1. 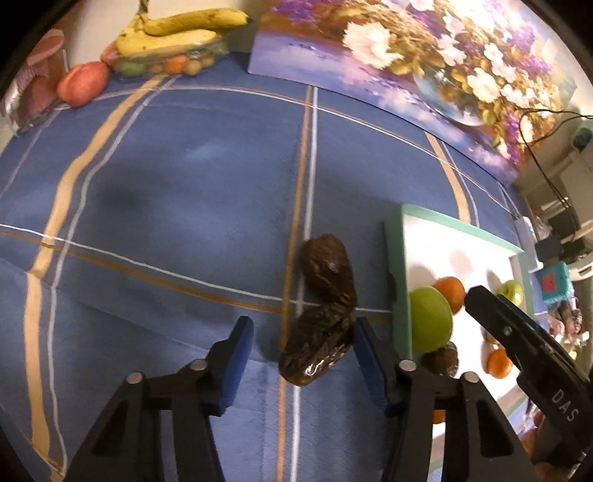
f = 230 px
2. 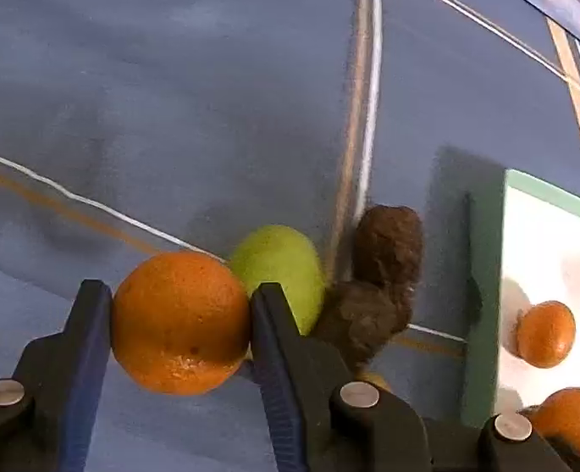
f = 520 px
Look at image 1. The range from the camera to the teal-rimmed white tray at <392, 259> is 172 mm.
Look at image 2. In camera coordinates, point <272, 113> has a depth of 236 mm.
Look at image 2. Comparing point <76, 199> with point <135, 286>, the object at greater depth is point <76, 199>.
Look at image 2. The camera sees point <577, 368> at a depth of 289 mm.
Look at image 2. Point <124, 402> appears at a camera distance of 174 mm.
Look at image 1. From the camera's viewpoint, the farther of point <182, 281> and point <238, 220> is point <238, 220>.
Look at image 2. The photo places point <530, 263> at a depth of 288 mm.
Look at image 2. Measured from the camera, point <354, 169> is 248 mm away.
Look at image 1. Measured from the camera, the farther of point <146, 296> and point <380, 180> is point <380, 180>.
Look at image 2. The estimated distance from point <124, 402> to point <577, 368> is 270 mm.
